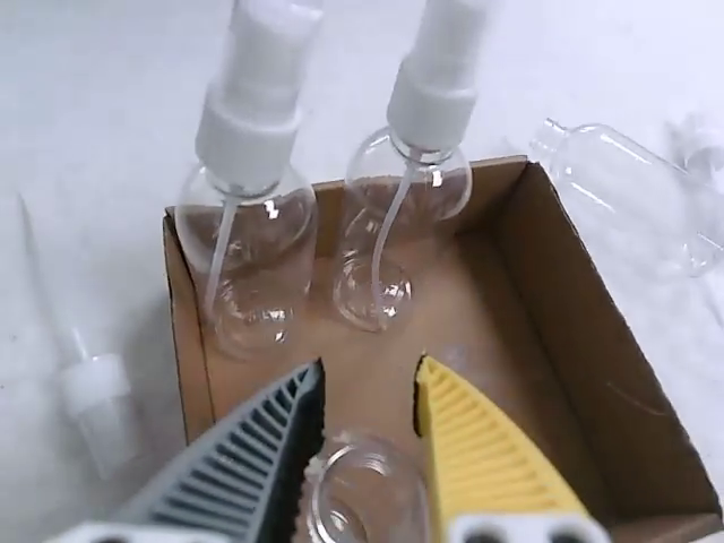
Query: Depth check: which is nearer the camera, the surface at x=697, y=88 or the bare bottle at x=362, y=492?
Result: The bare bottle at x=362, y=492 is nearer.
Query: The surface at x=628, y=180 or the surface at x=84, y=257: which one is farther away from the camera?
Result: That's the surface at x=628, y=180.
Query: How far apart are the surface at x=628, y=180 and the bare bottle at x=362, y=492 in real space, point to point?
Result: Somewhere around 24.2 cm.
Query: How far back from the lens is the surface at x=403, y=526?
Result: Roughly 19.5 cm.
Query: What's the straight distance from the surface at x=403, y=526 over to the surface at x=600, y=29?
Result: It's about 37.2 cm.
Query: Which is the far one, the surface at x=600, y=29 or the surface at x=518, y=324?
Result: The surface at x=600, y=29.
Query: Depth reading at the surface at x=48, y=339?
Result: 21.7 cm from the camera.
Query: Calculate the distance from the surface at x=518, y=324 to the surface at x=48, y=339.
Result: Looks like 21.1 cm.
